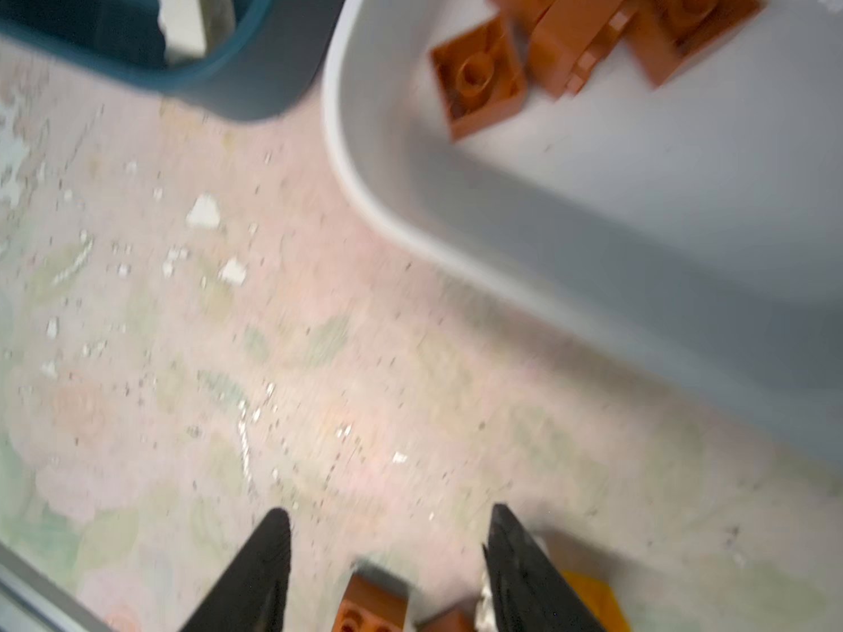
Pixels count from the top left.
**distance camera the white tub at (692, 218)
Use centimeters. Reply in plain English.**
Close to 16.2 centimetres.

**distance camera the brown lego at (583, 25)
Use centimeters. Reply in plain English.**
Close to 14.0 centimetres.

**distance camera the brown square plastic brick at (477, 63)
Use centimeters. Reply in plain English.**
Close to 15.7 centimetres.

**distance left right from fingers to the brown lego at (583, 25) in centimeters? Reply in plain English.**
Estimate: 7.5 centimetres right.

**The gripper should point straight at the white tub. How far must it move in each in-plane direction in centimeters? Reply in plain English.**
Adjust 13.3 centimetres right and 4.7 centimetres up.

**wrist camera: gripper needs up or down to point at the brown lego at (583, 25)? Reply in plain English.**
Needs to go up.

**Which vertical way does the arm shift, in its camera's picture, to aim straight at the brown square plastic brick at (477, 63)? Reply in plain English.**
Looks like up.

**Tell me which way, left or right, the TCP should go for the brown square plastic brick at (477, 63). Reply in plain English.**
Should be right.

